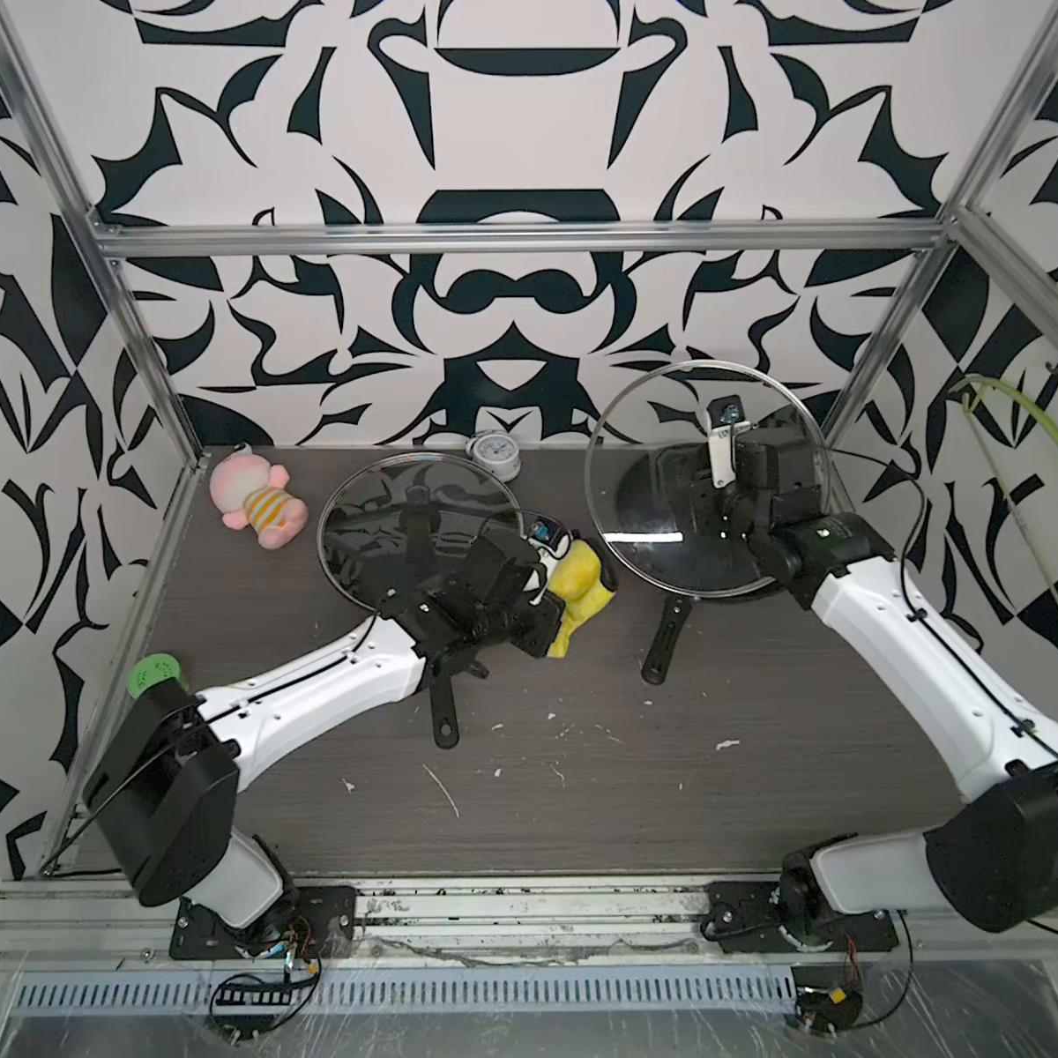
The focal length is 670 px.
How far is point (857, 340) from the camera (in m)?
1.116
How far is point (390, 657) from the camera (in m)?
0.545
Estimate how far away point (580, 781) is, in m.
0.862
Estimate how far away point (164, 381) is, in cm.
113.1
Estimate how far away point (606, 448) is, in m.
1.265
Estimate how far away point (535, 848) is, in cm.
80.9
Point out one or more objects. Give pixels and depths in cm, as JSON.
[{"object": "pink plush toy", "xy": [252, 492], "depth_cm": 108.0}]
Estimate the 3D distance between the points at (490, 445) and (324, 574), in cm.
39.7
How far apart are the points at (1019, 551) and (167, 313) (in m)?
1.211
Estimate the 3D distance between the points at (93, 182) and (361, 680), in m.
0.809
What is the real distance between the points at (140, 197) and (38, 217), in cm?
12.9
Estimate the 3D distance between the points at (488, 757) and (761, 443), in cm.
52.9
